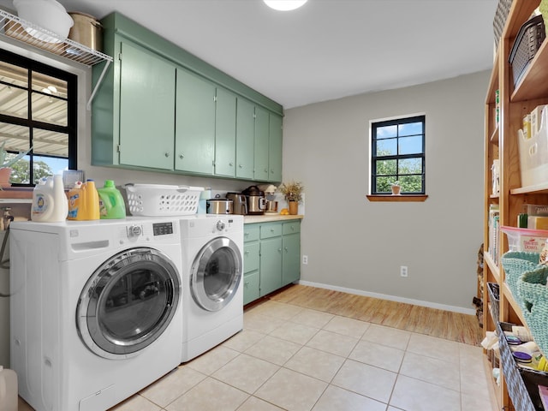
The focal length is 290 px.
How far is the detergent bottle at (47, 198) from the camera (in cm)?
160.8
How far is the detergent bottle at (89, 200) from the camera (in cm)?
173.8
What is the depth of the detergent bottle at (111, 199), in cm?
187.3
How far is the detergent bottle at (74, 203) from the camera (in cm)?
176.0
